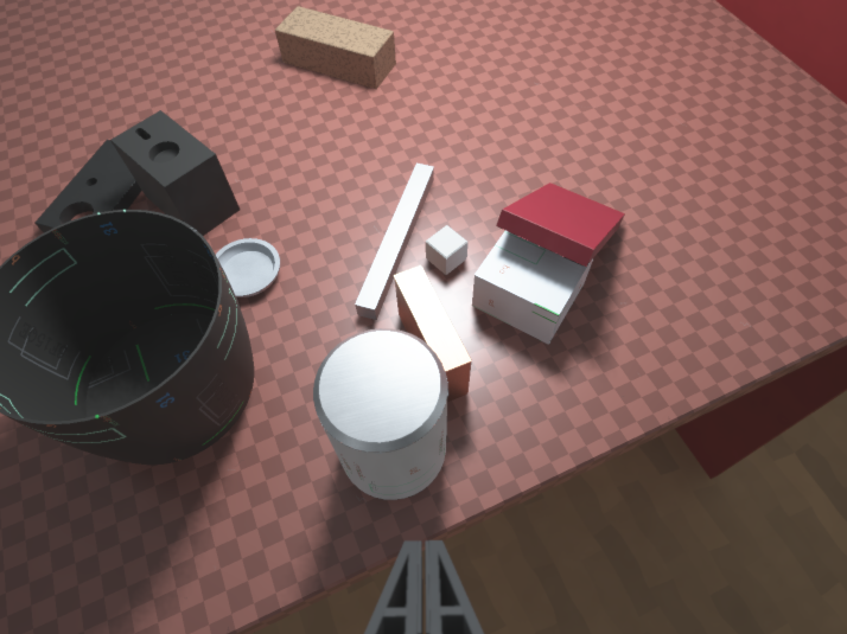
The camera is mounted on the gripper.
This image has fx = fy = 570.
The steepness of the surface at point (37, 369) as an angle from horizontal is 84°.
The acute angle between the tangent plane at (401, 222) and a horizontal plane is 1°.
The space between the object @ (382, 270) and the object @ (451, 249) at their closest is 2.0 cm.
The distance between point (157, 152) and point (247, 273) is 12.4 cm.
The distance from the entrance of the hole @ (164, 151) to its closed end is 0.9 cm.
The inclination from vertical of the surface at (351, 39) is 90°.
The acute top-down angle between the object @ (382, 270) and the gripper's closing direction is 72°.
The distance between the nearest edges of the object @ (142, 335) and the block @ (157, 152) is 6.6 cm.
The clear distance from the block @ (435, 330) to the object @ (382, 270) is 1.5 cm.
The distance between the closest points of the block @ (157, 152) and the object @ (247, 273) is 3.2 cm.
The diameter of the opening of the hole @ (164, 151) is 2.5 cm.
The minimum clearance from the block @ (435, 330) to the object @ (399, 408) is 1.0 cm.
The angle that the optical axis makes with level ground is 59°.
